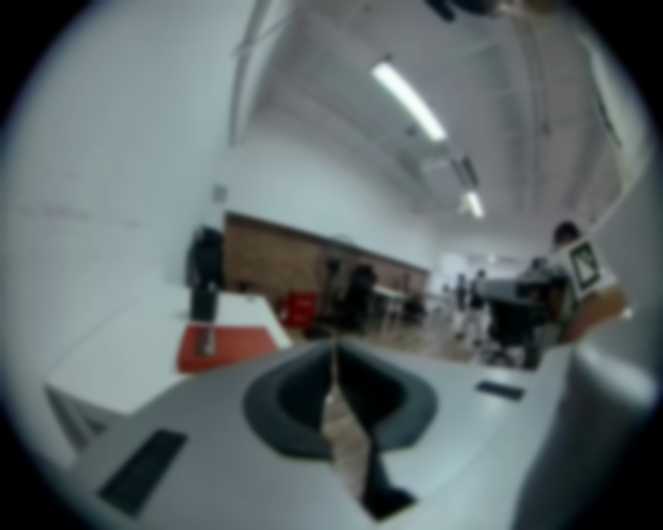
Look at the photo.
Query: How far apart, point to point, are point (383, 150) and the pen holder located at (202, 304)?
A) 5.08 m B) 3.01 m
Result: B) 3.01 m
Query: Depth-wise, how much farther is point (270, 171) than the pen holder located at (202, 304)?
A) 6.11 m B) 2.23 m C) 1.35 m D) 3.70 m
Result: C) 1.35 m
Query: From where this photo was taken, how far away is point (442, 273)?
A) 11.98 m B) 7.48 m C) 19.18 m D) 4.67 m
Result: D) 4.67 m
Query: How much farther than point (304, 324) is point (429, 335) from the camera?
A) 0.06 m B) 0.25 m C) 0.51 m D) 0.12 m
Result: C) 0.51 m
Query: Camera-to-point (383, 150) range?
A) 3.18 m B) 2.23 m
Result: B) 2.23 m
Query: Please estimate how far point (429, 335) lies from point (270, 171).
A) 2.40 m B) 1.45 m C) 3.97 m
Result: C) 3.97 m
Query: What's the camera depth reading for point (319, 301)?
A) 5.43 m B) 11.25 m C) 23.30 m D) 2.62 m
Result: D) 2.62 m
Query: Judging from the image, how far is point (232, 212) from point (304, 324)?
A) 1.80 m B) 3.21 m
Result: A) 1.80 m
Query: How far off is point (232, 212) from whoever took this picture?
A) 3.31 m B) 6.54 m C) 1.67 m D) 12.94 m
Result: C) 1.67 m
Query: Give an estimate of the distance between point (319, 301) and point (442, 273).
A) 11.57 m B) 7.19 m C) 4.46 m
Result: C) 4.46 m
